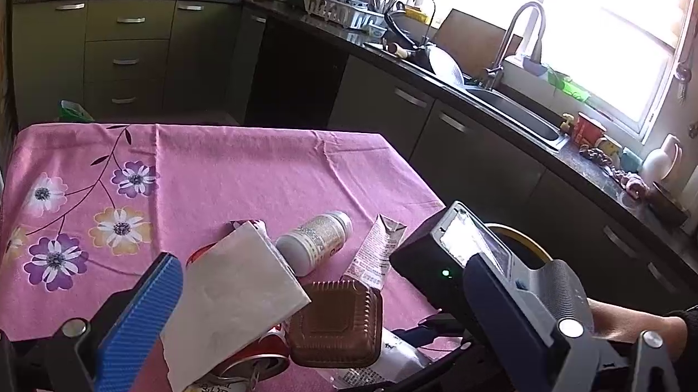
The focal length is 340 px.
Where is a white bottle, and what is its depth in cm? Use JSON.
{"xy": [307, 245], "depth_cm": 32.6}
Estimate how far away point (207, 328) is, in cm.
21.3
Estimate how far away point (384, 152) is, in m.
0.62
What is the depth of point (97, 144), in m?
0.40
